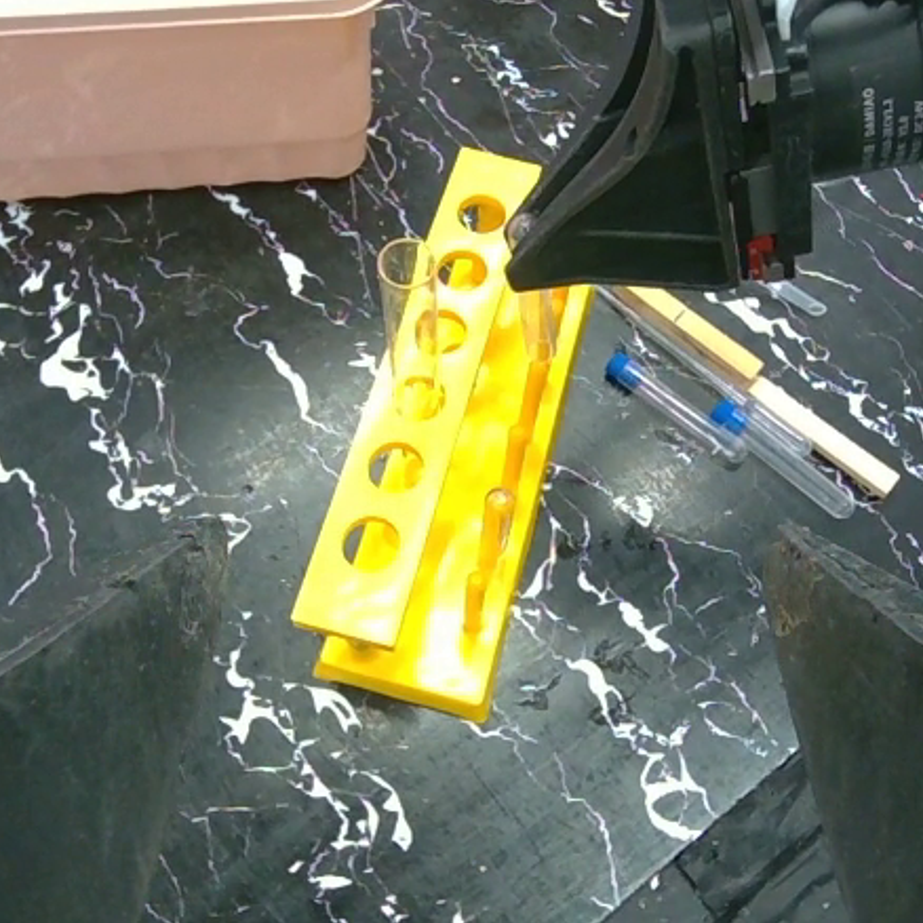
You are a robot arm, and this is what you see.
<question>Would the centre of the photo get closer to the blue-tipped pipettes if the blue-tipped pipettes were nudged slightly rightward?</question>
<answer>no</answer>
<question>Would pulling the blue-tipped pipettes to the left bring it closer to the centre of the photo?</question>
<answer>yes</answer>
